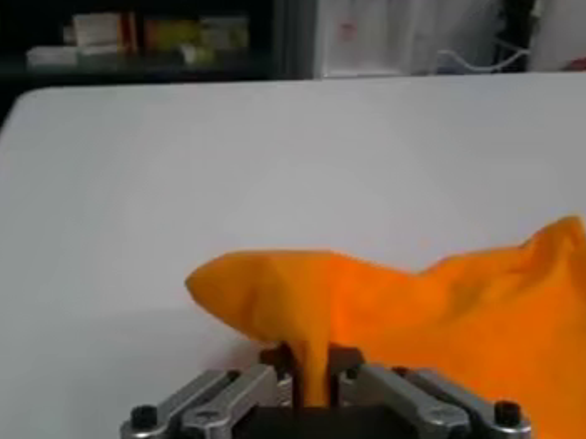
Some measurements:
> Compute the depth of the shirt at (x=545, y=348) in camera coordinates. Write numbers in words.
twenty-eight centimetres
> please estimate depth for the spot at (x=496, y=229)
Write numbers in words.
thirty-nine centimetres
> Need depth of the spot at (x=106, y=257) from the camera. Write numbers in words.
thirty-five centimetres
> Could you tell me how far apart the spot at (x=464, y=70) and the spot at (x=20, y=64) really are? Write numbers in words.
one hundred fifty centimetres
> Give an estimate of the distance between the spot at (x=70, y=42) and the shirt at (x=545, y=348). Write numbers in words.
one hundred sixty-eight centimetres
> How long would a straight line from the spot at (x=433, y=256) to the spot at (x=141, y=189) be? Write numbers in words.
twenty-two centimetres
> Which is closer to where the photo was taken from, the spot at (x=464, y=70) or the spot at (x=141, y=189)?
the spot at (x=141, y=189)
